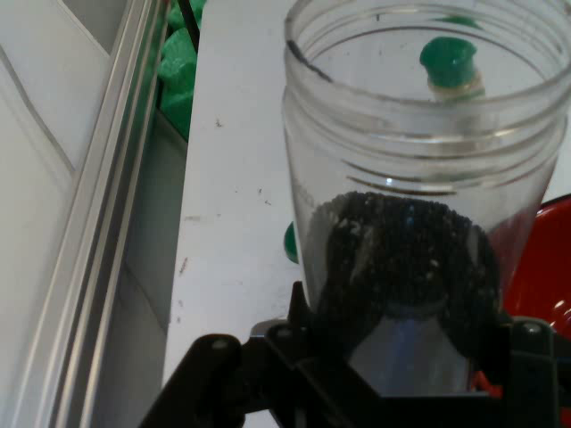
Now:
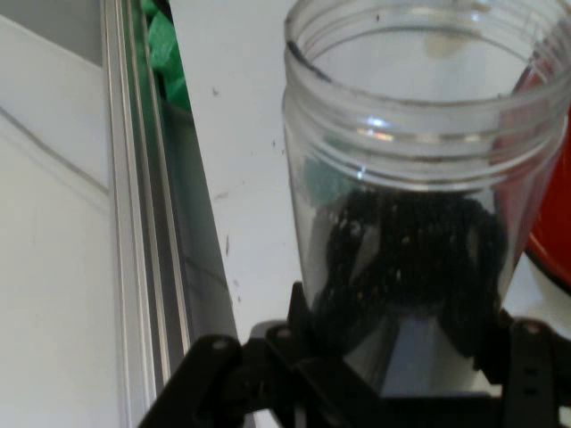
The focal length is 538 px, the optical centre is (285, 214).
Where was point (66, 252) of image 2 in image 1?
[12, 214]
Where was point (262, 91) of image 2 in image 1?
[265, 141]
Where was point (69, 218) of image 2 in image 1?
[27, 182]
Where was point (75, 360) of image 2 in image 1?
out of view
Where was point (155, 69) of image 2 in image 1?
[160, 76]
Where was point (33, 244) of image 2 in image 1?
out of view
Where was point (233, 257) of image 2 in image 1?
[185, 279]
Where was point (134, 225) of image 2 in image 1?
[90, 212]
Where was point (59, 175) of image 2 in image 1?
[33, 137]
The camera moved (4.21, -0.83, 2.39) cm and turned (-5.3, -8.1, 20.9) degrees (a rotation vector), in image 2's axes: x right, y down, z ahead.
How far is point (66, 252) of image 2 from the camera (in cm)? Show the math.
Match in image 1: (12, 214)
Lens distortion: small
With the camera's turn undone = (12, 214) rotated by (5.3, 8.1, -20.9) degrees = (109, 245)
Disparity in x = 109 - 66 = 43 px
Pixels from centre = 109 - 285 = -176 px
Depth = (focal length * move right - pixels from centre * move ahead) / disparity = (538 * 4.21 - (-176) * 2.39) / 43 = (2264.98 - (-420.64)) / 43 = 2685.62 / 43 = 62.5 cm
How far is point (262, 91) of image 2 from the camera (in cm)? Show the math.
Match in image 1: (265, 141)
Lens distortion: small
With the camera's turn undone = (265, 141) rotated by (5.3, 8.1, -20.9) degrees = (306, 89)
Disparity in x = 306 - 262 = 44 px
Pixels from centre = 306 - 285 = 21 px
Depth = (focal length * move right - pixels from centre * move ahead) / disparity = (538 * 4.21 - 21 * 2.39) / 44 = (2264.98 - 50.19) / 44 = 2214.79 / 44 = 50.3 cm
